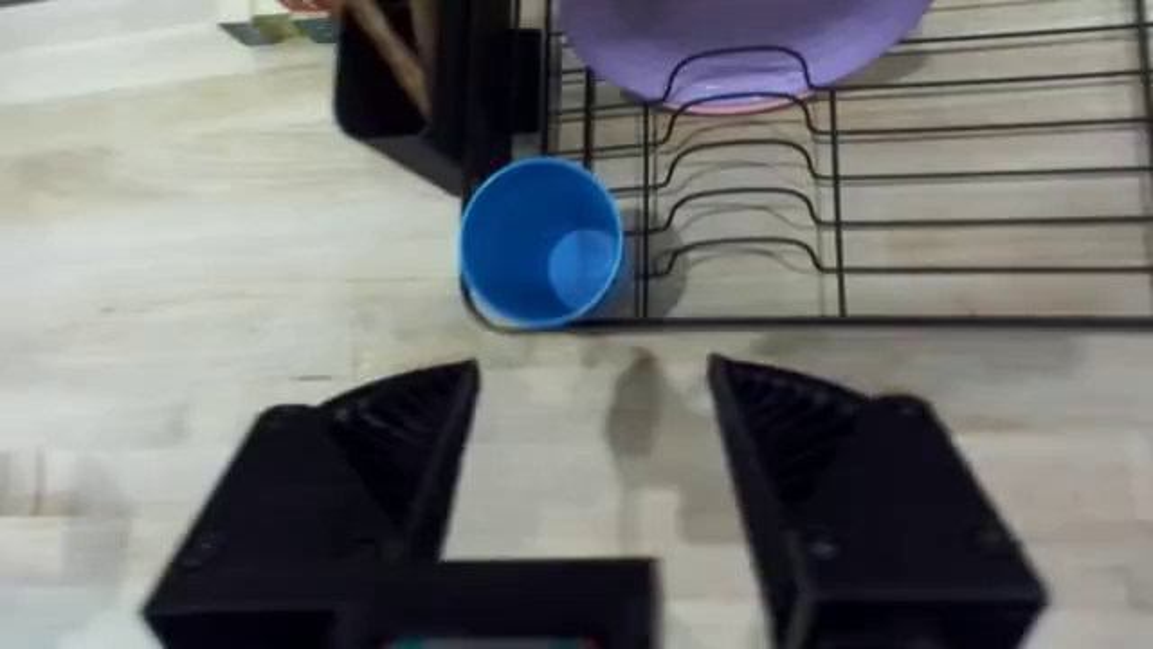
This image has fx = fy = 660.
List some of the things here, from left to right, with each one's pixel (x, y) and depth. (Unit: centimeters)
wooden utensil: [408, 69]; 34.3 cm
black utensil holder: [483, 85]; 35.4 cm
blue plastic cup: [541, 244]; 38.0 cm
purple bowl: [699, 54]; 36.8 cm
black wire dish rack: [991, 168]; 37.8 cm

